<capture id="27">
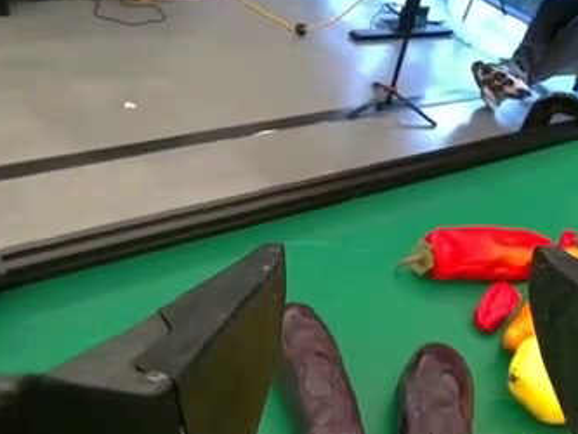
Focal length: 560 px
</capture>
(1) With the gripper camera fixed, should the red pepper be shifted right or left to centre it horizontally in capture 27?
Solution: left
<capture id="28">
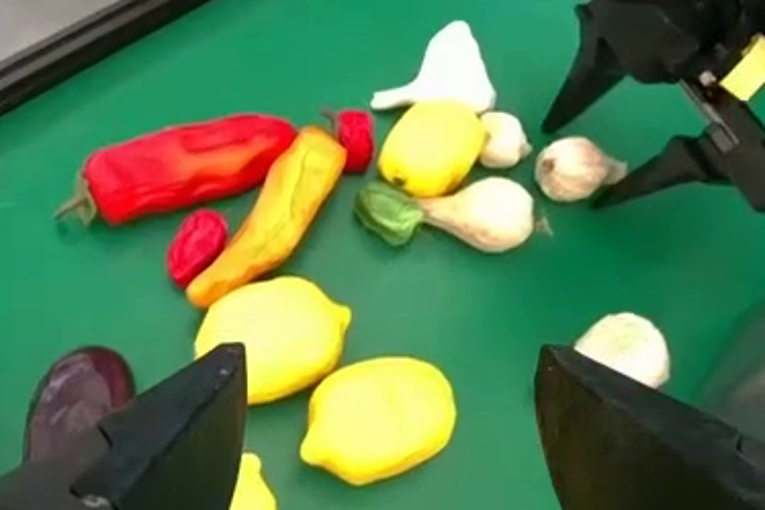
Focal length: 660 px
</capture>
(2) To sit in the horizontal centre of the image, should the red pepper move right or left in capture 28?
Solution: right
